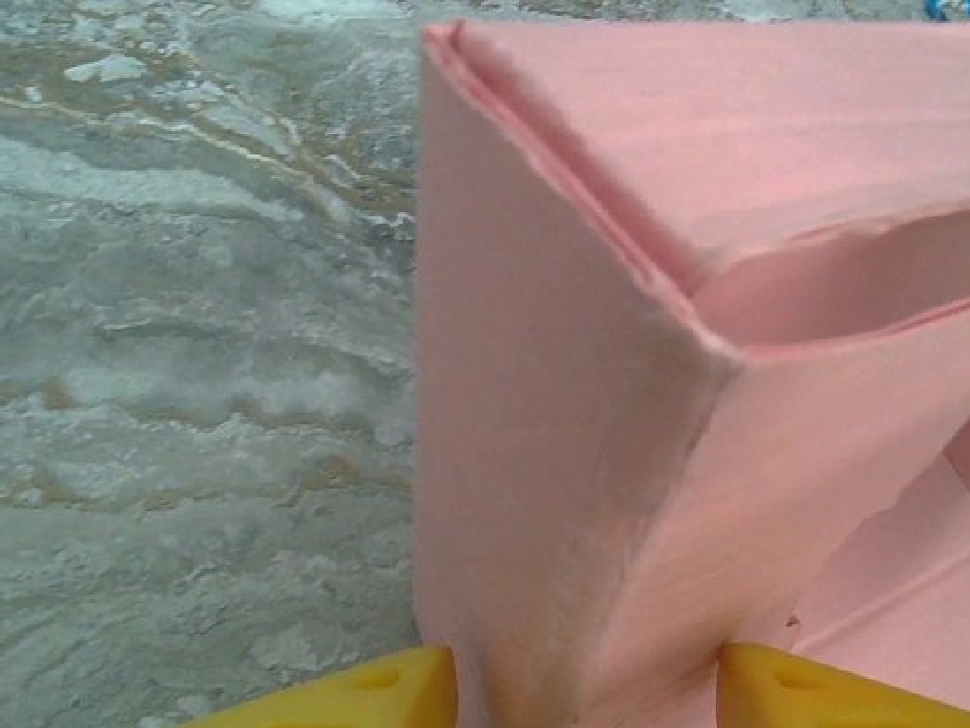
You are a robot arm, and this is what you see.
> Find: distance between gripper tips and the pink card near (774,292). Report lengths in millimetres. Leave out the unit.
63
